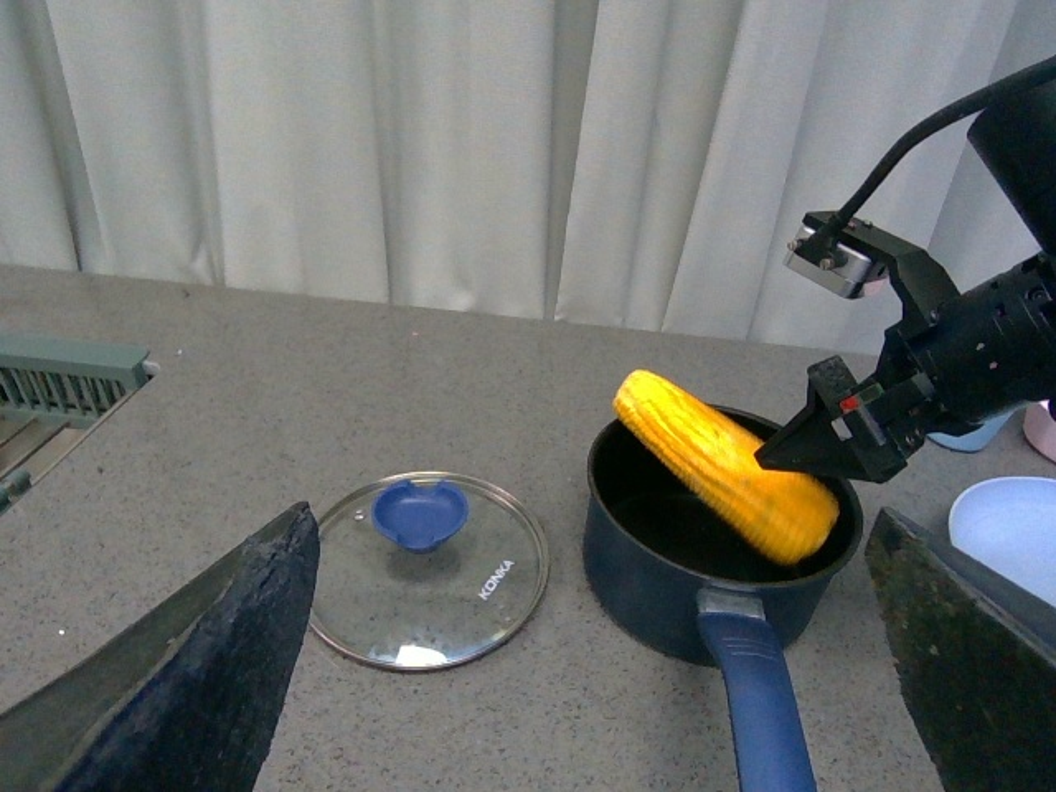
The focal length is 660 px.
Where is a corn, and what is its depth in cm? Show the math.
Pixel: (782, 512)
Opposite edges: (622, 383), (823, 544)
Apparent size = √((823 - 622)² + (544 - 383)²) = 258 px
Physical size ≈ 15.5 cm
Depth = focal length × physical size / apparent size = 660 × 15.5 / 258 = 39.7 cm
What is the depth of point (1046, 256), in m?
0.256
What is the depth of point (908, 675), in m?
0.090
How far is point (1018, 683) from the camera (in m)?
0.072
